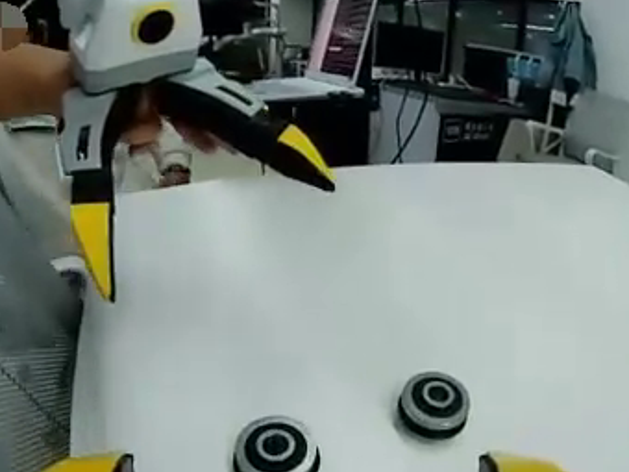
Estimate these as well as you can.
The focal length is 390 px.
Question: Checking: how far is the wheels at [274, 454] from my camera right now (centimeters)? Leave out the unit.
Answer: 16.8

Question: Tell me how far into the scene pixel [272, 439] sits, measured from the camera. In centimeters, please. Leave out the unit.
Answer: 17.6

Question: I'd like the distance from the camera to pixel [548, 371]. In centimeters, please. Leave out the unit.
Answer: 24.3

